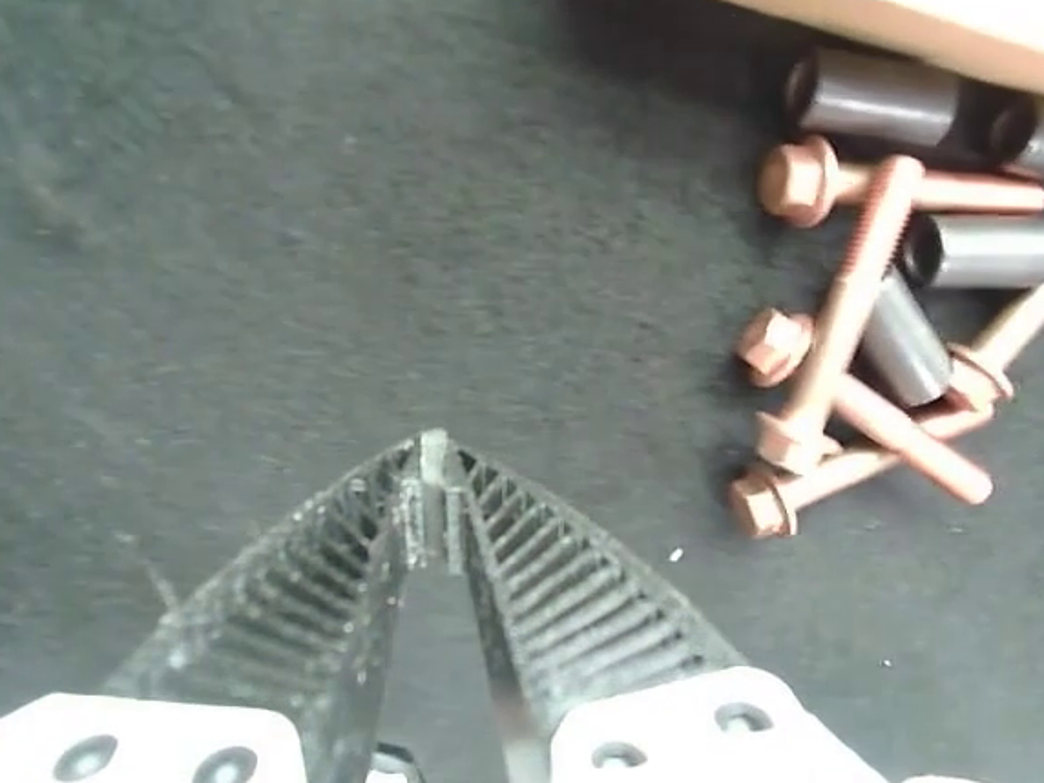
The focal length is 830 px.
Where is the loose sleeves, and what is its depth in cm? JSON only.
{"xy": [979, 254], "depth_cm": 18.9}
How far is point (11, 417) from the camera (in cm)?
17.8
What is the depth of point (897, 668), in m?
0.228
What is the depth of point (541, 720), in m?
0.080
